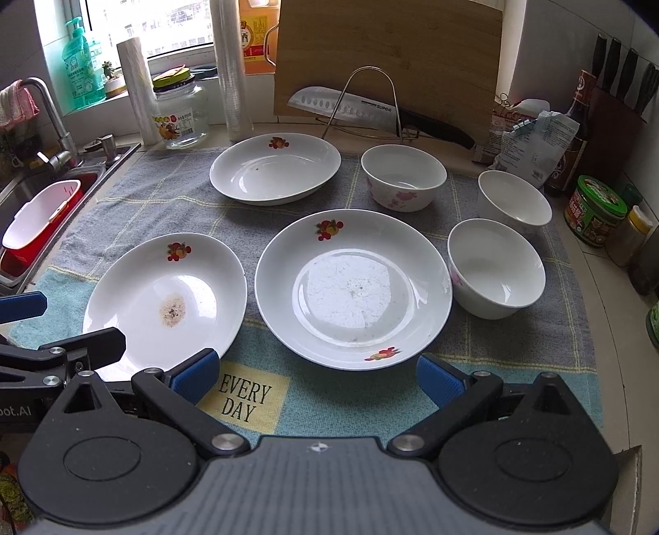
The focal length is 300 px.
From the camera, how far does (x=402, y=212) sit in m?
0.37

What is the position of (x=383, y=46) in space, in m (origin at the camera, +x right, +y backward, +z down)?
(0.097, -0.351, -0.352)

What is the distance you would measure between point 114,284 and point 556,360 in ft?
1.56

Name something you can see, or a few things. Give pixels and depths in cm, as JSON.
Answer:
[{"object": "flowered bowl", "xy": [404, 177], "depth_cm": 39.3}]

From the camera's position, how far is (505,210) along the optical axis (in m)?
0.37

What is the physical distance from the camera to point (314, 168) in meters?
0.41

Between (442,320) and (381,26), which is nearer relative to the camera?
(442,320)

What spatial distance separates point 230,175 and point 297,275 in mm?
204

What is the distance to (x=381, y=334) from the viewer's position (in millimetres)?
262

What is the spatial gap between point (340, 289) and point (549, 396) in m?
0.23

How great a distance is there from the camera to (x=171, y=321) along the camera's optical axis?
27.2 cm

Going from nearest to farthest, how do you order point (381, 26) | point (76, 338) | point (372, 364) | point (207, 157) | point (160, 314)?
1. point (76, 338)
2. point (372, 364)
3. point (160, 314)
4. point (381, 26)
5. point (207, 157)

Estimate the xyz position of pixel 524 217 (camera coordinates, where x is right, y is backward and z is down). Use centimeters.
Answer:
(28.6, -35.1, -8.9)

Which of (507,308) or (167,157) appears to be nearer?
(507,308)

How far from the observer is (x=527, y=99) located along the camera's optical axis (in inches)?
14.68

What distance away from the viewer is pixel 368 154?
0.37m

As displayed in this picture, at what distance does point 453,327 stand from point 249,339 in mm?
190

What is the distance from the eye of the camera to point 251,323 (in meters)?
0.28
